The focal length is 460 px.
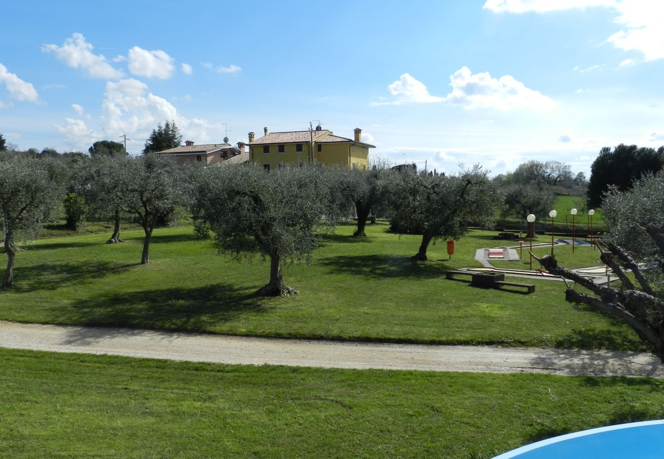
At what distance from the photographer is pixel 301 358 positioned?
13.2 meters

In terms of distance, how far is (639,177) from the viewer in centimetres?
6078

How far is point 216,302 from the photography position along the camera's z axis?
1941cm

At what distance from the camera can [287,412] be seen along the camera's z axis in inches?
381

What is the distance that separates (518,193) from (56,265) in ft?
152

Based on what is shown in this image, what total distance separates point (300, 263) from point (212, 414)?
38.4 ft

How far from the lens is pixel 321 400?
10.3 meters

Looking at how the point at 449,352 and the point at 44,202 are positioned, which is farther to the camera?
the point at 44,202

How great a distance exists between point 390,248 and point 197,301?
1924 cm

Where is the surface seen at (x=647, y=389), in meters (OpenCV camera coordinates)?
(7.28, 3.71, 10.73)

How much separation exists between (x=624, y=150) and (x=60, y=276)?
64.6 metres

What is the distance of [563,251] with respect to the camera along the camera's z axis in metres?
35.9

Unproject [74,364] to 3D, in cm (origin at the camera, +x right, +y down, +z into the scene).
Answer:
(-704, 371, 1273)

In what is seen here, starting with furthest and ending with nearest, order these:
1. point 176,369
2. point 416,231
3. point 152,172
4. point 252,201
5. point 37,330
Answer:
point 416,231, point 152,172, point 252,201, point 37,330, point 176,369

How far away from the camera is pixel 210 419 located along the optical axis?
935 centimetres

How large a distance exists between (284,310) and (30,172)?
524 inches

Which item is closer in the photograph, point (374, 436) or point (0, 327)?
point (374, 436)

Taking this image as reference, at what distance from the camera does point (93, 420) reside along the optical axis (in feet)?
30.5

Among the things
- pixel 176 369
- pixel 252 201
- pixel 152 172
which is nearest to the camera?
pixel 176 369

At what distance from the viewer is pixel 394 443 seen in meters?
8.44

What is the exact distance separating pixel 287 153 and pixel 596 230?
40055 millimetres

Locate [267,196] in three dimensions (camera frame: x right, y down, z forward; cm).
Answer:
(-264, -137, 1902)
